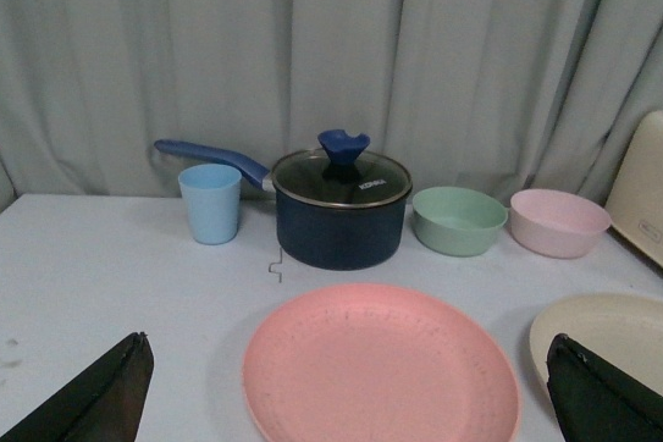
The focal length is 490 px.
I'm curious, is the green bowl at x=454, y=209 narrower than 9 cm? no
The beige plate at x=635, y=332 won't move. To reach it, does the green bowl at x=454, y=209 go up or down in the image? down
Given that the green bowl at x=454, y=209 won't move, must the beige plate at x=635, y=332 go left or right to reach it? left
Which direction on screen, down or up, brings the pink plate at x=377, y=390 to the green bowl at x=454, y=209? up
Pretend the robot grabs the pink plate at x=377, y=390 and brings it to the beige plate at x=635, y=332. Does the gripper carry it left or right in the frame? right
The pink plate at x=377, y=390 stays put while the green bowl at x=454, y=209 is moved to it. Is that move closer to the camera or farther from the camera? closer
